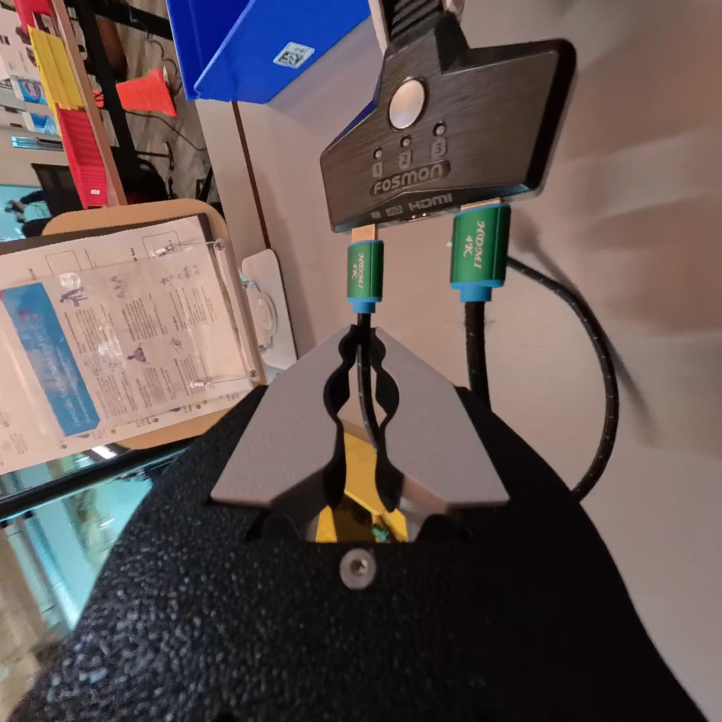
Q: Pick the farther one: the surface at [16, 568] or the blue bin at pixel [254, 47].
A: the surface at [16, 568]
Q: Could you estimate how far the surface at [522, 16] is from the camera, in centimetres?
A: 19.9 centimetres
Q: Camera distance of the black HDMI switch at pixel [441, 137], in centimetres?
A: 10.3 centimetres
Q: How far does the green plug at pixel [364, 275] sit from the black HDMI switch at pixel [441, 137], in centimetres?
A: 5.8 centimetres
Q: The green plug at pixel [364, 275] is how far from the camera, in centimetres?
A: 14.1 centimetres
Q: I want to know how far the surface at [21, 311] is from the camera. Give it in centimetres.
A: 40.8 centimetres
